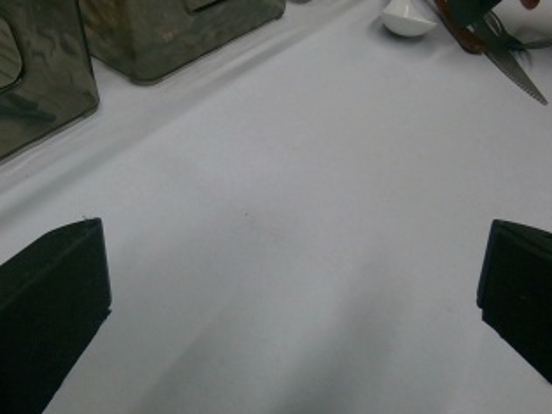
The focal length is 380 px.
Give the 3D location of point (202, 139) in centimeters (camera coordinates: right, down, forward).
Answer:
(-3.8, -3.4, 19.3)

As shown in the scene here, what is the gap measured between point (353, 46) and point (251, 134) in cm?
13.3

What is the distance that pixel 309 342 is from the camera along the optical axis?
0.441 feet

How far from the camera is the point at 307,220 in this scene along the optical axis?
17.0cm

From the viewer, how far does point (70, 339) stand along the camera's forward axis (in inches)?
2.67

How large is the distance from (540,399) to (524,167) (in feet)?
0.431

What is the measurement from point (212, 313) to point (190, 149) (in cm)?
8.6

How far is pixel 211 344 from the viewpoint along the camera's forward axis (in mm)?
128

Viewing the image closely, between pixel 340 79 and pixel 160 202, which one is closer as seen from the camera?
pixel 160 202

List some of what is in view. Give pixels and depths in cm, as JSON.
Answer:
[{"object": "knife", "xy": [516, 71], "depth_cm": 29.3}]

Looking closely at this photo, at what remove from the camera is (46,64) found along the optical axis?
15.6 cm

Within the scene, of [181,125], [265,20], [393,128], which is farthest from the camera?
[265,20]

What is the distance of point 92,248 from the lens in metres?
0.075

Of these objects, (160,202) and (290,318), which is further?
(160,202)

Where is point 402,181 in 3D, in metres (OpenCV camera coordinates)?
(0.064, -0.013, 0.196)

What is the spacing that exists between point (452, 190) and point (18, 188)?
204 millimetres

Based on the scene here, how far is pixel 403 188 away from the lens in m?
0.193

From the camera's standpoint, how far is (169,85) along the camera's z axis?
21.8 centimetres
